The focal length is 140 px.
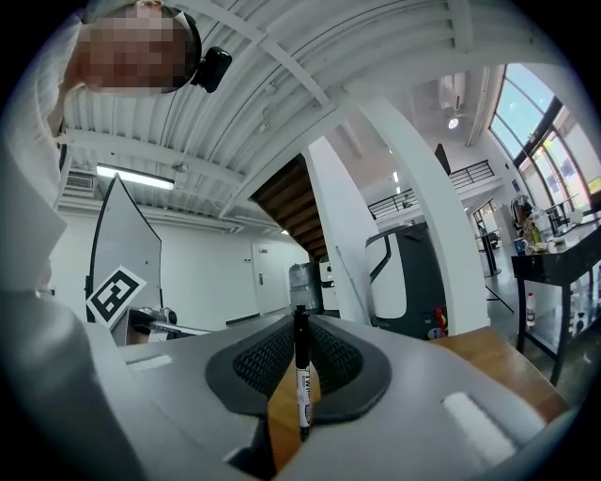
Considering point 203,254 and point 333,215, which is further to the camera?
point 203,254

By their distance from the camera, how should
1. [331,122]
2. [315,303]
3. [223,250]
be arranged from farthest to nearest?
[223,250] > [315,303] > [331,122]

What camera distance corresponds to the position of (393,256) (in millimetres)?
1119

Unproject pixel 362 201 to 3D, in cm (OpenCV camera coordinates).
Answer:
(161.3, -109.1, 342.4)

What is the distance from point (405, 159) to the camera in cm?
75.0

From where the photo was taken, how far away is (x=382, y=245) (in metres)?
1.21

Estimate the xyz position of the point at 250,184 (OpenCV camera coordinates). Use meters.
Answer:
(-0.767, -0.905, 2.021)

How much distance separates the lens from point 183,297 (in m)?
2.21

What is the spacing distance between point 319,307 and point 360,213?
1827 mm

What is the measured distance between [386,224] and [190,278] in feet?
21.46

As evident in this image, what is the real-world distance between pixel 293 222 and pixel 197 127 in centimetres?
216.4

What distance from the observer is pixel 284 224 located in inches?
114.54

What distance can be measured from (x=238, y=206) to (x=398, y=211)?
5589 millimetres

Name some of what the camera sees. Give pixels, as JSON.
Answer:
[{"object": "black marker", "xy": [301, 381]}]

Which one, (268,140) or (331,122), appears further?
(268,140)

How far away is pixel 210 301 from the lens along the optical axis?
2.58 m

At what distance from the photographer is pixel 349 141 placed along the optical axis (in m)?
4.74

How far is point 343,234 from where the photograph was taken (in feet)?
4.83
